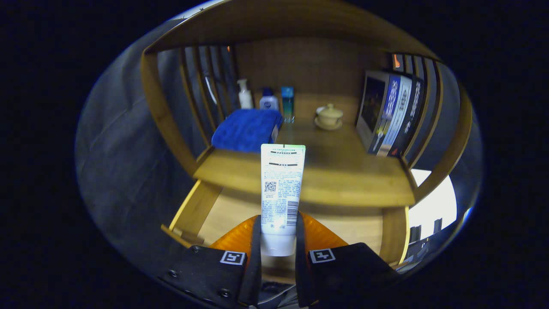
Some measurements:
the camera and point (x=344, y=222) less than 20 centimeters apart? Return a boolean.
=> false
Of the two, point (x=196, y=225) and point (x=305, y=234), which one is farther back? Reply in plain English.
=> Depth comparison of point (x=196, y=225) and point (x=305, y=234): the farther is point (x=196, y=225).
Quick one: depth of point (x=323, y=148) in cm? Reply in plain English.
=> Along the camera's viewing axis, point (x=323, y=148) is 41.0 centimeters out.
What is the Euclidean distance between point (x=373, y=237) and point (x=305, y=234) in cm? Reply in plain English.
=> The distance separating point (x=373, y=237) and point (x=305, y=234) is roughly 36.2 centimeters.
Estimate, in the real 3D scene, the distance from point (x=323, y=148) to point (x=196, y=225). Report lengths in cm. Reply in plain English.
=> Straight-line distance, point (x=323, y=148) to point (x=196, y=225): 46.2 centimeters.
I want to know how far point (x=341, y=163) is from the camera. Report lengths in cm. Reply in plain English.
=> In this image, the depth of point (x=341, y=163) is roughly 35.8 centimeters.
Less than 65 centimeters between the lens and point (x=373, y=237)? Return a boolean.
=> true
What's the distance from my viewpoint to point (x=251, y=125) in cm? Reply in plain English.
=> The camera is separated from point (x=251, y=125) by 41.7 centimeters.
